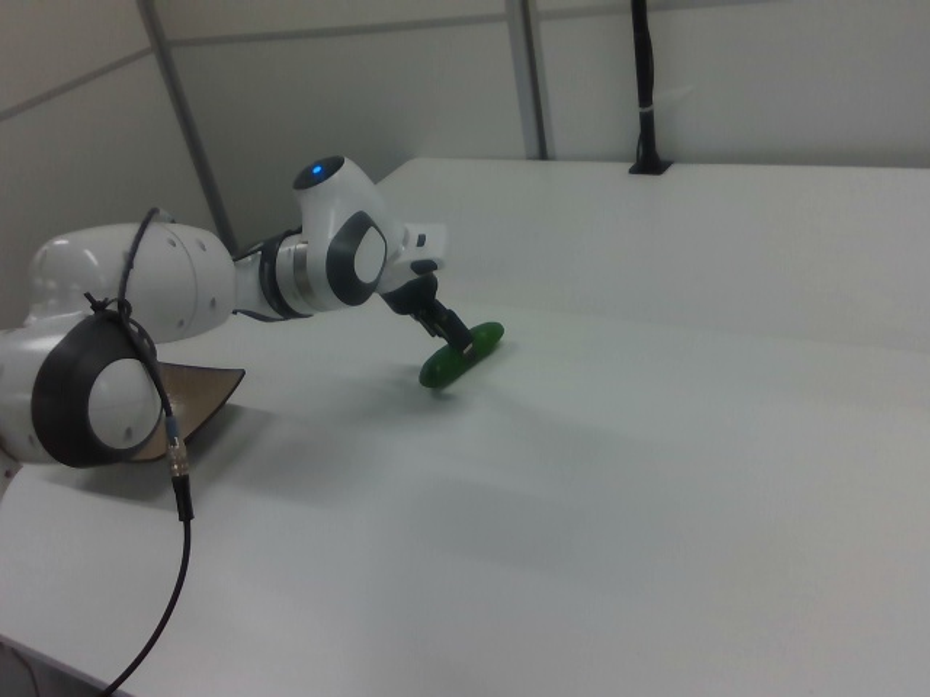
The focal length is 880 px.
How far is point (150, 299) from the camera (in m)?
0.74
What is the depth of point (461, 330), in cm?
116.2
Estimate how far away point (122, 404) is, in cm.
65.0
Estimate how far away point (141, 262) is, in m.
0.74
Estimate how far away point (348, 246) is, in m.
0.99
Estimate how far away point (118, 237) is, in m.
0.74
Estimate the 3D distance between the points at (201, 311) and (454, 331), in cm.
42.6
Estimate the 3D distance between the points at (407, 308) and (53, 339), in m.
0.54
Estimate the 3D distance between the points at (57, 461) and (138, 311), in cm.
14.1
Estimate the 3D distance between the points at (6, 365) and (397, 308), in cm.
56.4
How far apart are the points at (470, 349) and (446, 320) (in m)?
0.08
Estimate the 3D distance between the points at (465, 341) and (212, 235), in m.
0.43
